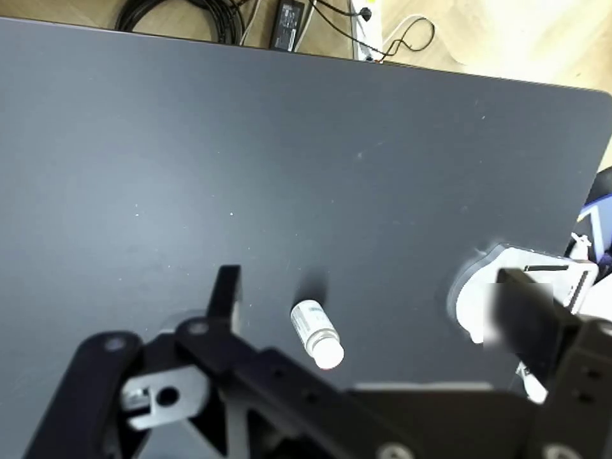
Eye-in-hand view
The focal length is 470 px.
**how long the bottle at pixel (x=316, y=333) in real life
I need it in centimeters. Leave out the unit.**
11.3

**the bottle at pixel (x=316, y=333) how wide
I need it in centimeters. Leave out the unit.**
4.9

